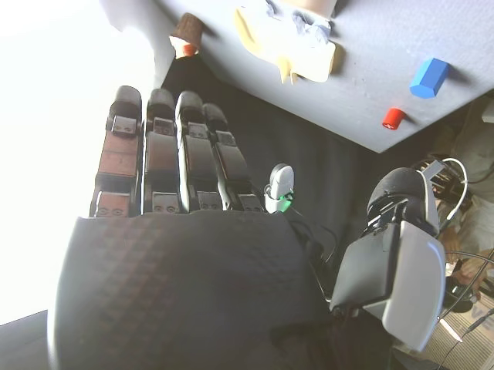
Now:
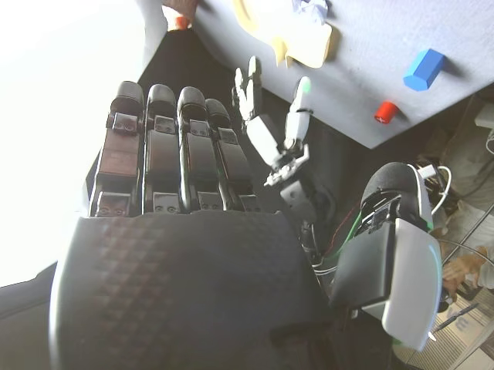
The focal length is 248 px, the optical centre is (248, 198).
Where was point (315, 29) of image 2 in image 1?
[319, 48]
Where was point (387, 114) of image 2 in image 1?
[395, 120]
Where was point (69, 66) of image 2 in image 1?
[87, 100]
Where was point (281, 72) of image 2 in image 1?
[286, 87]
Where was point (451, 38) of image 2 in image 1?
[454, 47]
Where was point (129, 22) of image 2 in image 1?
[139, 54]
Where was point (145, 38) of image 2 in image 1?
[155, 67]
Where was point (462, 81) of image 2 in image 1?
[468, 86]
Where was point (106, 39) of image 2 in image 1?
[119, 72]
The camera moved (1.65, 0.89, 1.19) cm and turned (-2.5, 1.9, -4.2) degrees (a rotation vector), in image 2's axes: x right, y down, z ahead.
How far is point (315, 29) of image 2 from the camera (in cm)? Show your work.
Match in image 1: (319, 48)
Lens distortion: too large to triangulate
Depth by eye ≈ 35.6 cm
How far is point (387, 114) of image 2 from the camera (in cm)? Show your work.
Match in image 1: (395, 120)
Lens distortion: small
With the camera's turn undone = (395, 120) rotated by (2.5, -1.9, 4.2) degrees = (392, 120)
Disparity in y = 120 - 114 = 6 px, too small to triangulate
Depth by eye ≈ 44.7 cm
